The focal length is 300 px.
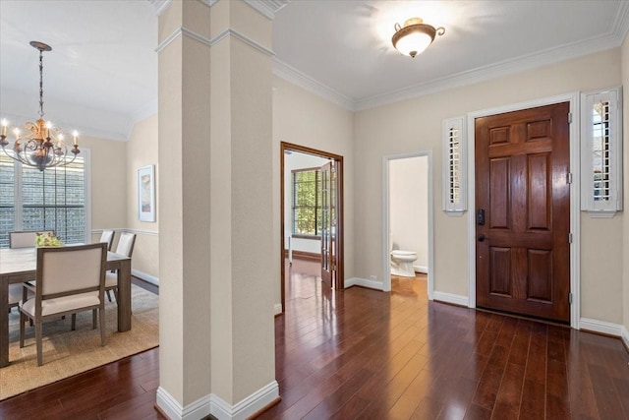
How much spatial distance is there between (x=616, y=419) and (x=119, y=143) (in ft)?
23.6

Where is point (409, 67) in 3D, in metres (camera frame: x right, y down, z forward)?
(1.14, -1.72, 3.59)

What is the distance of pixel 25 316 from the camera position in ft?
8.68

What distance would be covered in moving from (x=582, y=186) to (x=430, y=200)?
1.53m

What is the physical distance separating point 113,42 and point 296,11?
1957 mm

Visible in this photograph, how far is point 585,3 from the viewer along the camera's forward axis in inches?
96.2

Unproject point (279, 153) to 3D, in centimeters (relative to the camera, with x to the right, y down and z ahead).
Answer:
(-42, -68, 363)

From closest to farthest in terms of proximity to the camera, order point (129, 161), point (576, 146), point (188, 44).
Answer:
point (188, 44)
point (576, 146)
point (129, 161)

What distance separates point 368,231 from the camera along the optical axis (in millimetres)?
4734

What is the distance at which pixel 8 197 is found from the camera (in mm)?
4578

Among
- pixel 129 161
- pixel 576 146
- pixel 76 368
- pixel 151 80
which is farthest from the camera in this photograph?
pixel 129 161

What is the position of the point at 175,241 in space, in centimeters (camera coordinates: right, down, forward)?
(-82, 19, 176)

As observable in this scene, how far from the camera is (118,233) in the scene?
565 centimetres

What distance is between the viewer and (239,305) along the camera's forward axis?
1764 millimetres

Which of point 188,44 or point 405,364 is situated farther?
point 405,364

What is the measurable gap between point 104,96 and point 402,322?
17.3ft

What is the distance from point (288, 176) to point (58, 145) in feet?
15.2

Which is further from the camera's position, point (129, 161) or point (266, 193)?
point (129, 161)

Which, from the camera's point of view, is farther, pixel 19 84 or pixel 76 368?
pixel 19 84

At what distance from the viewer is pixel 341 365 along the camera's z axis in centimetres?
240

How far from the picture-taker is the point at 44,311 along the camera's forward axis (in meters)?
2.45

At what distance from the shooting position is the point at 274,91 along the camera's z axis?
355 cm

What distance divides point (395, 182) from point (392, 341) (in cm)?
390
